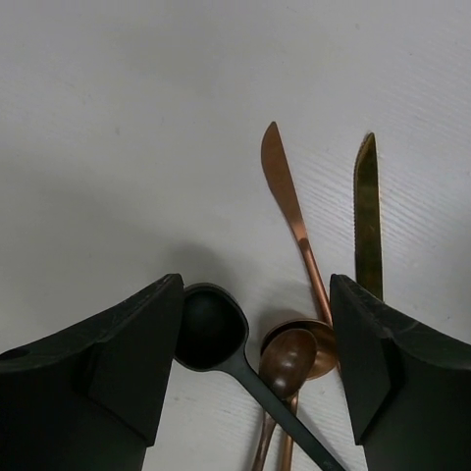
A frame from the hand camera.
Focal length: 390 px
> To touch the black spoon seen at x=214, y=326 and then the brown spoon seen at x=288, y=357, should the gripper travel to the left or right?
right
> Turn this photo 90° to the right: does the black spoon seen at x=214, y=326 end up below or above the brown spoon seen at x=288, y=357?
above
